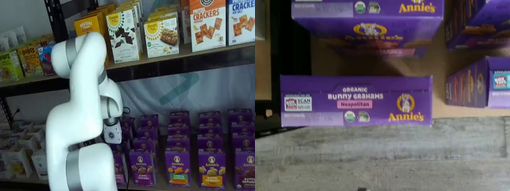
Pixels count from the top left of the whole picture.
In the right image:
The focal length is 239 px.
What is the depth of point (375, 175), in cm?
48.3
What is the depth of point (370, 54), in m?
0.367
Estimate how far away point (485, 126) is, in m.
0.470
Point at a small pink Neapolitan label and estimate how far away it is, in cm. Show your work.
Pixel: (355, 104)
Opposite edges: (336, 104), (372, 104)
Size in the image = 372 − 336 = 36 px
Real size ≈ 3.2 cm
Depth = focal length × real size ÷ size in the image = 239 × 3.2 ÷ 36 = 21.2 cm
